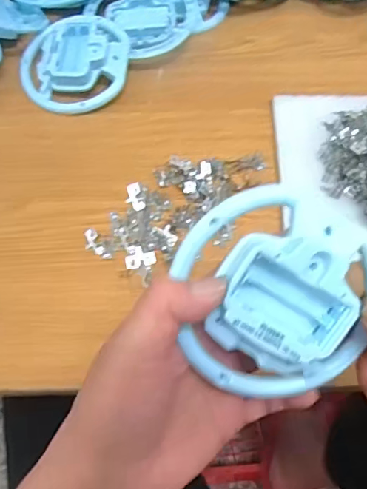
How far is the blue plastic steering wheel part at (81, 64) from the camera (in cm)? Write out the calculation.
Opposite edges: (19, 64), (129, 64)
Real span: about 9.9 cm
Span in the image = 129 - 19 = 110 px
Focal length: about 490 px
Depth = focal length * real span / span in the image = 490 * 9.9 / 110 = 44.1 cm
